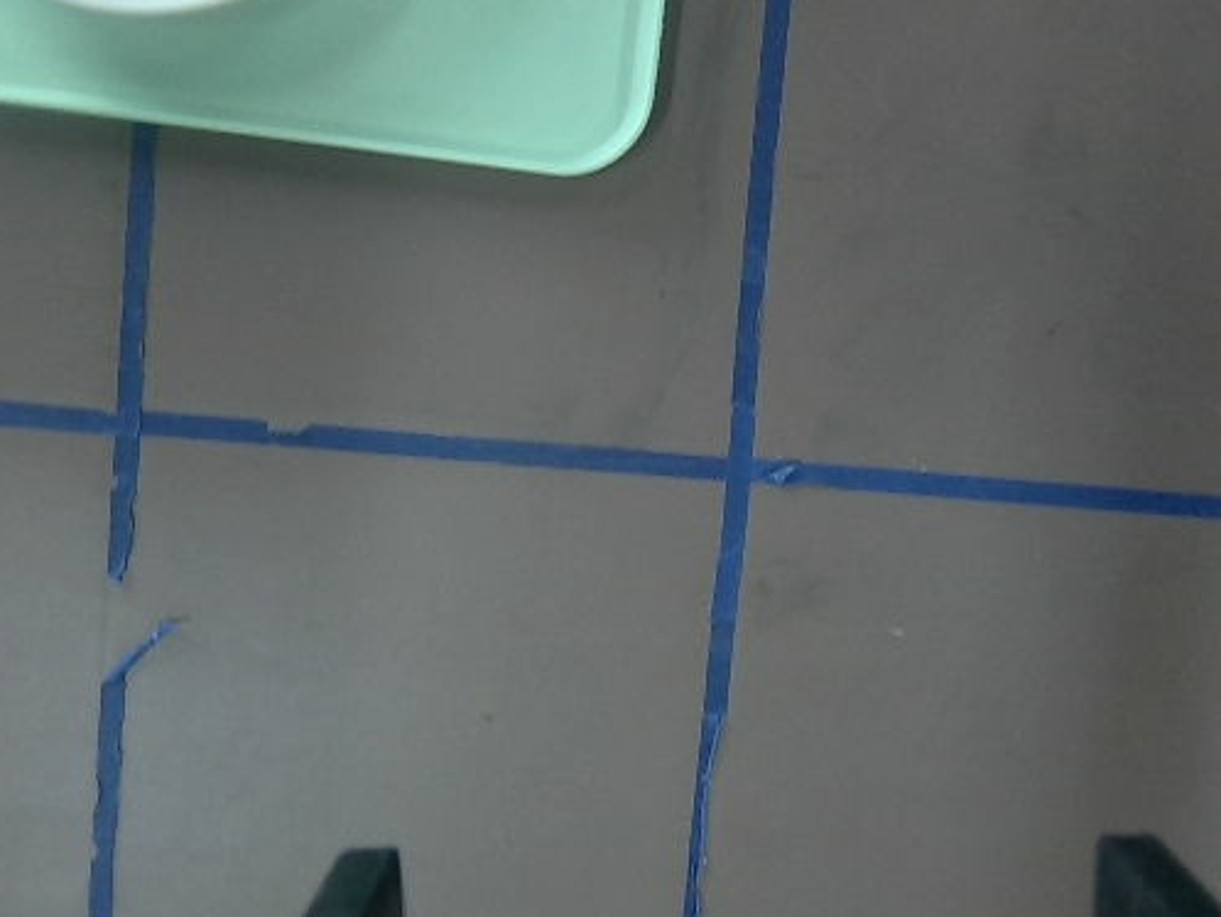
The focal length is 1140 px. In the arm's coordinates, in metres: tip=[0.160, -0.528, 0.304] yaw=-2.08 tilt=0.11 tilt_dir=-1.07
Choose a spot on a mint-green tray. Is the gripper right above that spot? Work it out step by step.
Mint-green tray: at (481, 25)
Spot straight below the gripper: (652, 593)
Gap right in the picture ~ -0.061 m
Gap up in the picture ~ 0.225 m
Picture right, in the arm's axes = (cos(yaw), sin(yaw)) = (cos(-2.08), sin(-2.08)) = (-0.487, -0.873)
Picture up, in the arm's axes = (-sin(yaw), cos(yaw)) = (0.873, -0.487)
Move = gap right * picture right + gap up * picture up = -0.061 * (-0.487, -0.873) + 0.225 * (0.873, -0.487) = (0.226, -0.056) m
Target = tip + move = (0.160, -0.528) + (0.226, -0.056) = (0.386, -0.584) m
Distance to move = sqrt(0.226**2 + (-0.056)**2) = 0.233 m
Lined up (within 0.02 m)? 0.233 >= 0.02, so no
